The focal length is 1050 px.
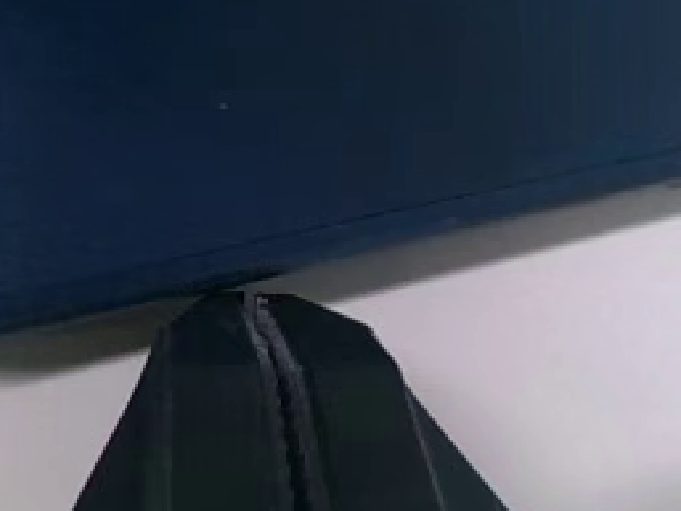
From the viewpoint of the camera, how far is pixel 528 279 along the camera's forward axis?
0.12 m

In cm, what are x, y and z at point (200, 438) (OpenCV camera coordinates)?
(-0.9, 1.2, 6.9)

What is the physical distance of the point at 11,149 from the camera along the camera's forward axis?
9.0cm

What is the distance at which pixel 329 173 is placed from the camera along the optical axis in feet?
0.32

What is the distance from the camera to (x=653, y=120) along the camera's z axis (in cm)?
12.5

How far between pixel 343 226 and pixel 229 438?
37 mm

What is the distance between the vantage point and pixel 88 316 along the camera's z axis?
9.3 centimetres

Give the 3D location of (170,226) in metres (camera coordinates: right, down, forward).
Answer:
(-0.015, -0.003, 0.093)

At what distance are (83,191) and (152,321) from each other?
13 millimetres

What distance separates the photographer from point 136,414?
0.237 ft

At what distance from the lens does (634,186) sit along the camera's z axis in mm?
125

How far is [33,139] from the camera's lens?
90mm

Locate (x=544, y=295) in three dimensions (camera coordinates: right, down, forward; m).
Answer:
(0.022, 0.005, 0.124)

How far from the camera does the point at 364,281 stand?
0.11 meters

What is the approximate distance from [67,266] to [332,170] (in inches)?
1.02
